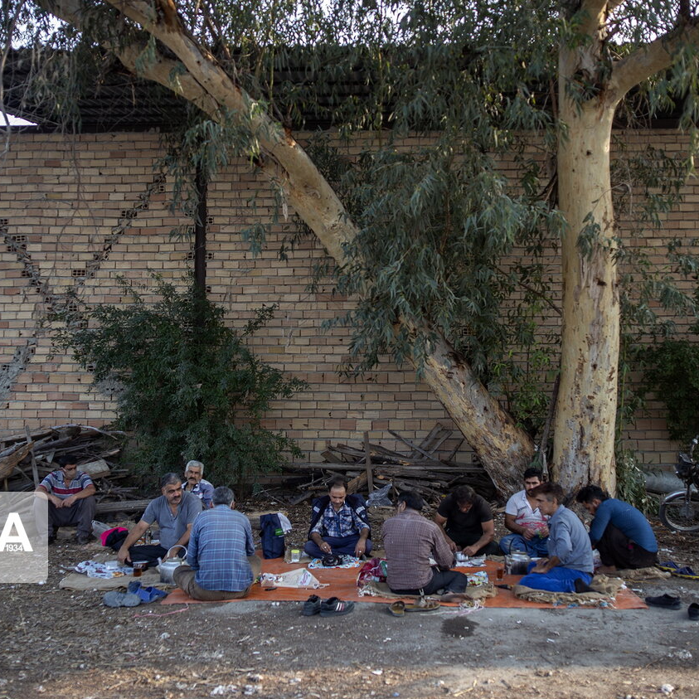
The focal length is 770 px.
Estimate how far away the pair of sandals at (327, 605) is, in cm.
571.9
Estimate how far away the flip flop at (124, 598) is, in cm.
604.7
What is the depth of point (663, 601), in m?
5.777
